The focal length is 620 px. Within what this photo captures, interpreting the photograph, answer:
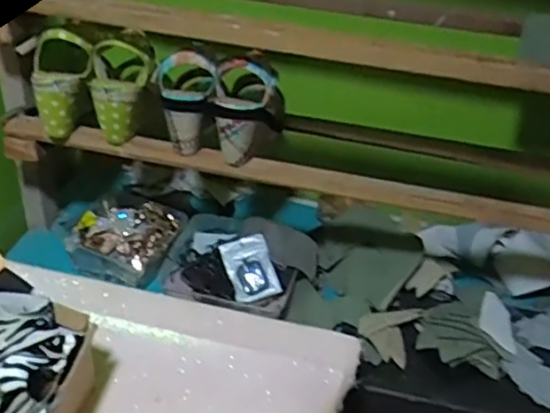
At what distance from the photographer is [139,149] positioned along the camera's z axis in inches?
33.52

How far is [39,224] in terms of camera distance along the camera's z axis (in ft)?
3.47

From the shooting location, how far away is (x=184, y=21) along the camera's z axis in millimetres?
715

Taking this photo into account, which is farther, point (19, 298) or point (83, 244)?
point (83, 244)

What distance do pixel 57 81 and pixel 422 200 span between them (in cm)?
50.1

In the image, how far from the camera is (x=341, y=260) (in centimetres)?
104.3

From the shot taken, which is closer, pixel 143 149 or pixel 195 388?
pixel 195 388

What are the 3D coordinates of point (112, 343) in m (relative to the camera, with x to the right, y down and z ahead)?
(-0.188, 0.159, 0.712)

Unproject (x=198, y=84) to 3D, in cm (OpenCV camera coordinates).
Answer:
(-11.7, -18.7, 94.7)

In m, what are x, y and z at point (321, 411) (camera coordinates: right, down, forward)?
(0.050, 0.223, 0.668)

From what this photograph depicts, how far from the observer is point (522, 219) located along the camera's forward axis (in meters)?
0.80

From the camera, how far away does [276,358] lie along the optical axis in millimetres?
717

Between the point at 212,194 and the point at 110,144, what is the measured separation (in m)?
0.37

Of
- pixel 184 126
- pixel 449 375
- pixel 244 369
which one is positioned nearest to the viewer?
pixel 244 369

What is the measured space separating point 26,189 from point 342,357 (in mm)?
607

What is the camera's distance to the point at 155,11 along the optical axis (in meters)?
0.72

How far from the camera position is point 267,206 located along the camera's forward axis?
118.1cm

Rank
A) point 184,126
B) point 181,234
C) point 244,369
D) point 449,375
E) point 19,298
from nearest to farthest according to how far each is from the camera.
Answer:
1. point 19,298
2. point 244,369
3. point 184,126
4. point 449,375
5. point 181,234

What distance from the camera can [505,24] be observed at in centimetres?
71.6

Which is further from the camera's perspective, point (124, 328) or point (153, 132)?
point (153, 132)

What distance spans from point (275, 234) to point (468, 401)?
1.276ft

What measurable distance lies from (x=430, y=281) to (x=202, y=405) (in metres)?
0.48

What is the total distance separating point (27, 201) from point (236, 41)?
0.52 metres
